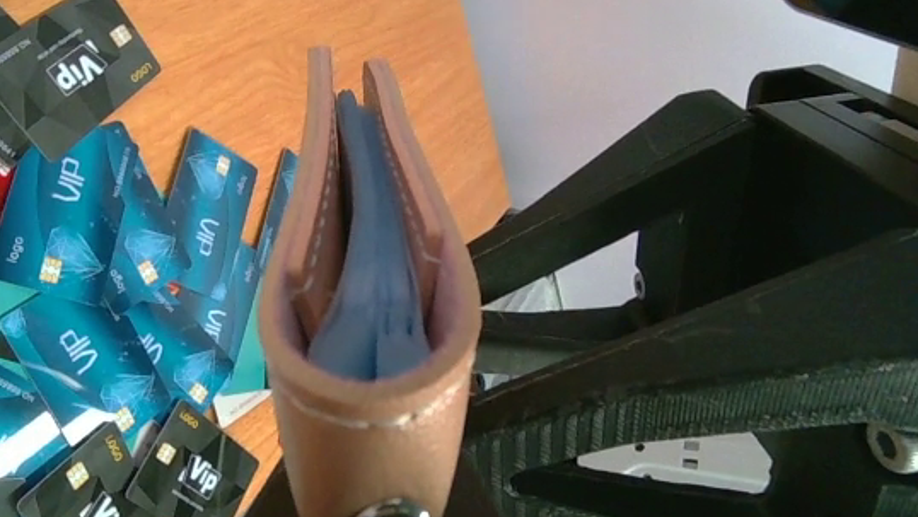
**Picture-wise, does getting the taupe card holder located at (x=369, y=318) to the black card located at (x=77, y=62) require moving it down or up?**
Up

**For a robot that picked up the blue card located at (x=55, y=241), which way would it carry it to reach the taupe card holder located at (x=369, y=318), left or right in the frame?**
Right

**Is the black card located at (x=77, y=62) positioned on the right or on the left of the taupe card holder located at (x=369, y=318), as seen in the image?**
Left

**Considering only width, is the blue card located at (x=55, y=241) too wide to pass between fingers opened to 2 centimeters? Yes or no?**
Yes

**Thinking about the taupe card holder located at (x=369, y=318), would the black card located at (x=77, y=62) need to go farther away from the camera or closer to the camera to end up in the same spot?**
Closer

